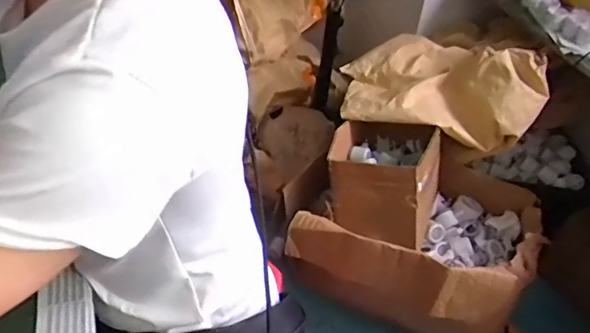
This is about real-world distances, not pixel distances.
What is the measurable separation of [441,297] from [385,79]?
0.62m

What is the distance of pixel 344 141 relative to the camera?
1.37 metres

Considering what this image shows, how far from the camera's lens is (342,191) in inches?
49.74

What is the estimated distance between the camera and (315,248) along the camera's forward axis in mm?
1209

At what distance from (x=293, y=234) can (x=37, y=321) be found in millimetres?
749

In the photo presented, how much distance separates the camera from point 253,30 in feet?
5.32

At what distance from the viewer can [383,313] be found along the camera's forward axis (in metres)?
1.27

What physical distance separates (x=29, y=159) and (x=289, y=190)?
102.0 cm

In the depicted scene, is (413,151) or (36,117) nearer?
(36,117)

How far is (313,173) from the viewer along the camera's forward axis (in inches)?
50.05

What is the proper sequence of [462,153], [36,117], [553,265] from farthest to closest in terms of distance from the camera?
[462,153] → [553,265] → [36,117]

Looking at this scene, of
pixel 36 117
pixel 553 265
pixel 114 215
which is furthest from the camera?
pixel 553 265

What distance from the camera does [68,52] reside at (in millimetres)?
328

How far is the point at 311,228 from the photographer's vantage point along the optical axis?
1180 millimetres

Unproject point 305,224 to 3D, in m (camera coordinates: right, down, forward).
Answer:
(0.025, 0.136, 1.182)

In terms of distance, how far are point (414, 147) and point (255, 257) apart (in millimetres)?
947

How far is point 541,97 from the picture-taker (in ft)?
4.11

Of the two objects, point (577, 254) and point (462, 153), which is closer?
point (577, 254)

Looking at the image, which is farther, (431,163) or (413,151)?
(413,151)

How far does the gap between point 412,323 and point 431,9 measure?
1.15 meters

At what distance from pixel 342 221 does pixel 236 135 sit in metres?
0.87

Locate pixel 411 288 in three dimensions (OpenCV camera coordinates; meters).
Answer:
(0.271, 0.284, 1.164)

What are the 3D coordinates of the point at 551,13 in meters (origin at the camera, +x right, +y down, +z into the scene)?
(0.727, -0.432, 1.416)
